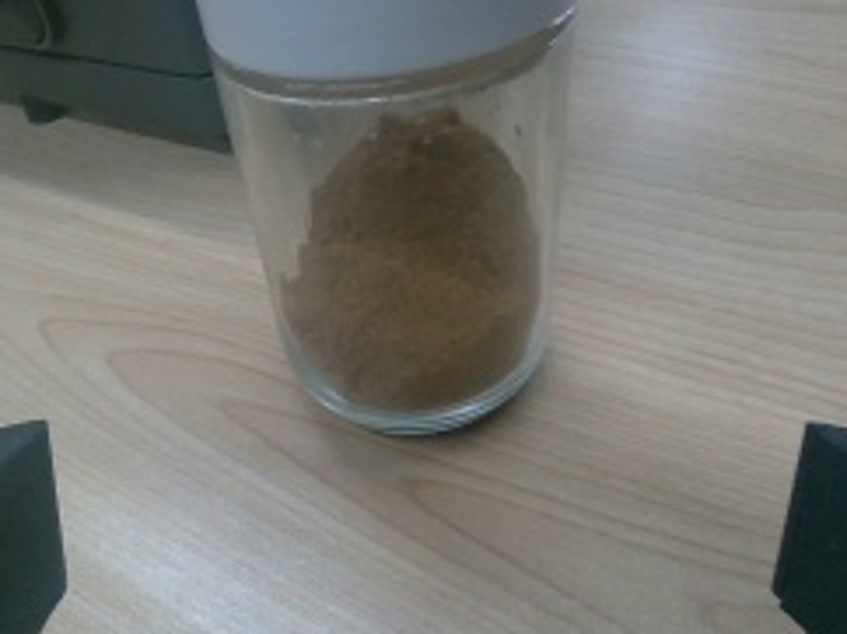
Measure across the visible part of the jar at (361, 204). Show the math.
Real span ≈ 5.1 cm
Opposite edges: (253, 204), (554, 204)
Span in the image = 554 - 253 = 301 px
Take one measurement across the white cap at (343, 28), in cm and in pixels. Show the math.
Real span ≈ 4.6 cm
Opposite edges: (204, 28), (547, 28)
Span in the image = 547 - 204 = 343 px
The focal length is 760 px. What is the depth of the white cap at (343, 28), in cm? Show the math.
Distance from the camera = focal length · real span / span in the image = 760 · 4.6 / 343 = 10.2 cm
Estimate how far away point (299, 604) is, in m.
0.134
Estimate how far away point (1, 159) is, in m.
0.278
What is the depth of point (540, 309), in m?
0.147
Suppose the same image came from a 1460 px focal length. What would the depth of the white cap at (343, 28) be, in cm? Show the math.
Distance from the camera = focal length · real span / span in the image = 1460 · 4.6 / 343 = 19.6 cm
